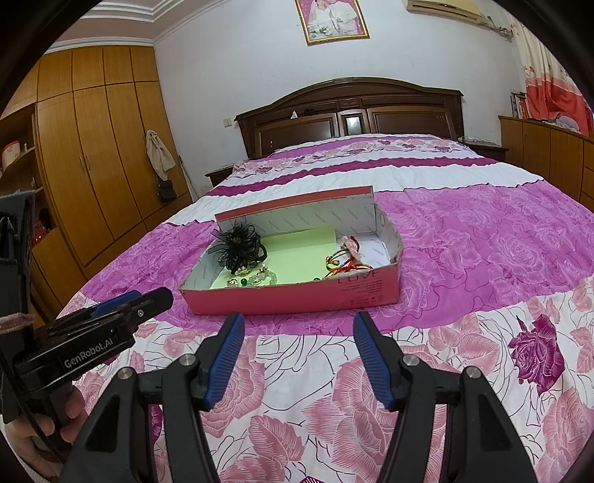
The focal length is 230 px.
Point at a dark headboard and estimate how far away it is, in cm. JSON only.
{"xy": [335, 108], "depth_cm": 158.3}
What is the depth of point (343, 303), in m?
0.235
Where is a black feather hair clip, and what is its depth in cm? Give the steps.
Pixel: (240, 247)
Endpoints: (219, 254), (260, 239)
Size in the image = √((260 − 219)² + (254 − 239)²) = 44 px
True size ≈ 7.2 cm
Depth = focal length × true size ÷ size in the image = 230 × 7.2 ÷ 44 = 37.6 cm
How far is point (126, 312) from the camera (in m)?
0.113
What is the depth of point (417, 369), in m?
0.067
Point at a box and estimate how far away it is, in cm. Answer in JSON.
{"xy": [351, 210], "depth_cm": 33.9}
